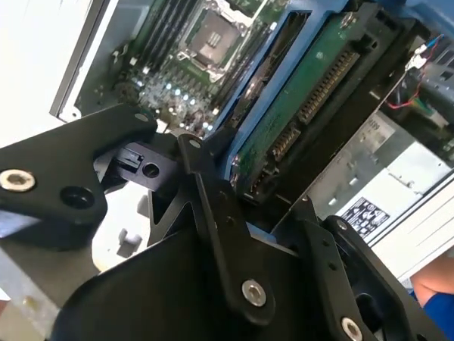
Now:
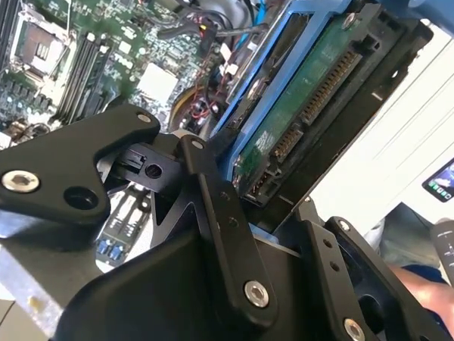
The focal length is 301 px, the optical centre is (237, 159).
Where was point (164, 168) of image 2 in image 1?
moved
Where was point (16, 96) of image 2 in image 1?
[173, 83]
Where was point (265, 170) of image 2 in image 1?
moved
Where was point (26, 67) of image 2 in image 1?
[191, 54]
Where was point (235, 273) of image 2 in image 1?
on the gripper
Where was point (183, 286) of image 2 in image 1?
on the gripper
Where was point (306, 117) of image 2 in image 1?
moved
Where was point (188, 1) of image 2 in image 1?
out of view
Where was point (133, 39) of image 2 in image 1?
hidden
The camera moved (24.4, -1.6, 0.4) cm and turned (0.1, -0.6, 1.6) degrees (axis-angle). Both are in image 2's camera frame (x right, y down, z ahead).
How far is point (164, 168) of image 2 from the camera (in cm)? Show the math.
In image 1: it moved, so can't triangulate
Depth by eye ≈ 10.6 cm
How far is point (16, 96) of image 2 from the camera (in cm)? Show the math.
In image 1: (173, 83)
Lens distortion: small
With the camera's turn undone = (173, 83) rotated by (-0.1, 0.6, -1.6) degrees = (174, 85)
Disparity in x = 174 - 16 = 158 px
Pixels from centre = 174 - 237 = -63 px
Depth = (focal length * move right - pixels from centre * move ahead) / disparity = (301 * 24.4 - (-63) * 0.4) / 158 = (7344.4 - (-25.2)) / 158 = 7369.6 / 158 = 46.6 cm
